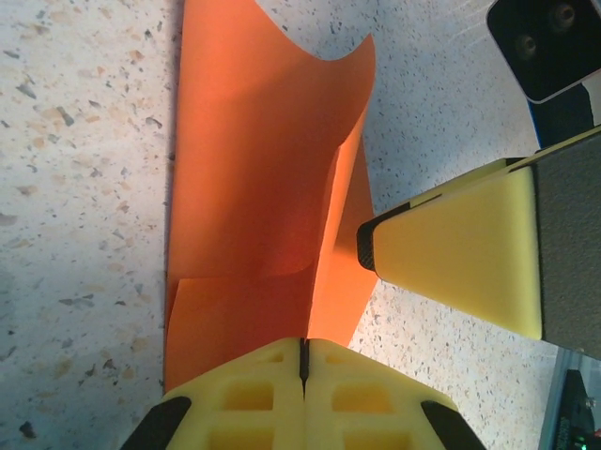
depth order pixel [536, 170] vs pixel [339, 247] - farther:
pixel [339, 247]
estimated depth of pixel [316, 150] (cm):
14.6
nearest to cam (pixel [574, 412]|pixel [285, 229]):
pixel [285, 229]
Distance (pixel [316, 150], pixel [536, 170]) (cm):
8.6
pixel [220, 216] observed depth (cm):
11.3
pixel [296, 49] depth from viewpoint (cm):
14.7
